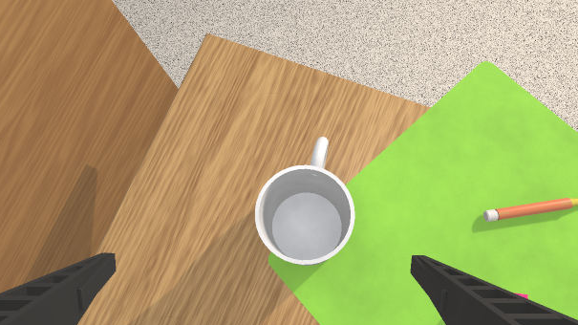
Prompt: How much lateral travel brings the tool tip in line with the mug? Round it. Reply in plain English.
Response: From here, 4 cm to the right.

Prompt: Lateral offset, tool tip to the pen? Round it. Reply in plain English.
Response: 24 cm to the right or so.

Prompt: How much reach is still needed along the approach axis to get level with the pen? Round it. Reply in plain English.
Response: Looks like 20 cm.

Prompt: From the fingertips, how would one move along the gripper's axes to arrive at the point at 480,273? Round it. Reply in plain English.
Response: 19 cm to the right, 10 cm down and 19 cm forward from the fingertips.

